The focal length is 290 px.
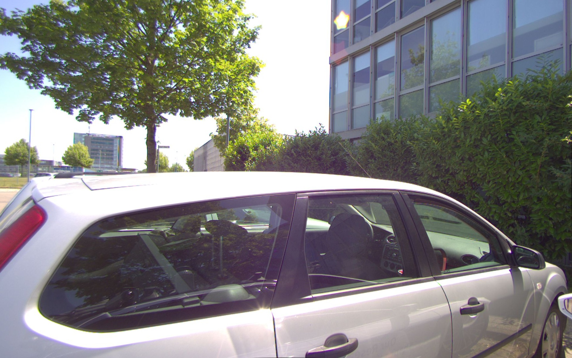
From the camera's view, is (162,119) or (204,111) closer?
(162,119)

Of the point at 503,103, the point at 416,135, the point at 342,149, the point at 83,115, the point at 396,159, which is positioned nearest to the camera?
the point at 503,103

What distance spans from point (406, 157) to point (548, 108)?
2869 millimetres

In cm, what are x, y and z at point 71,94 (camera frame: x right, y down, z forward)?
(-656, -252, 886)

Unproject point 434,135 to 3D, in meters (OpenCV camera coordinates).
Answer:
(2.71, -0.81, 5.43)

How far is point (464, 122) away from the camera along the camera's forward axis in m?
4.98

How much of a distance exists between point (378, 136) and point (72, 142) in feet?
285

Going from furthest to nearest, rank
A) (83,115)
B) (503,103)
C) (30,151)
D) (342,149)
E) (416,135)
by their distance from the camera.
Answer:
(30,151) > (83,115) > (342,149) > (416,135) > (503,103)

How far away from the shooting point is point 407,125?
7.05 m

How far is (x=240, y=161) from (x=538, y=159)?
10.1m

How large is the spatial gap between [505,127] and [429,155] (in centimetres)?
127

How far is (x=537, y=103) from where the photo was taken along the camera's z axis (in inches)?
166

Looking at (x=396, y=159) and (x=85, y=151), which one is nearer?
(x=396, y=159)

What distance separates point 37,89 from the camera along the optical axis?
8560mm

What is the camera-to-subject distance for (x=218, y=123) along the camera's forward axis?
19.3m

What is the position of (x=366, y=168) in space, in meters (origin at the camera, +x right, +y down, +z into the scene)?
(2.04, -0.32, 7.64)

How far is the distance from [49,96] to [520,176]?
12362 millimetres

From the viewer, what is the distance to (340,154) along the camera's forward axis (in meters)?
8.95

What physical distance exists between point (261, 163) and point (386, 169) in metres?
5.73

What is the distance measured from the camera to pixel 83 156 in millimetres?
73154

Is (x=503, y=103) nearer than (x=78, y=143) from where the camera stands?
Yes

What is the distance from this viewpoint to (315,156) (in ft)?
29.5

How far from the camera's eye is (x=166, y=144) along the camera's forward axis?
17.7 metres
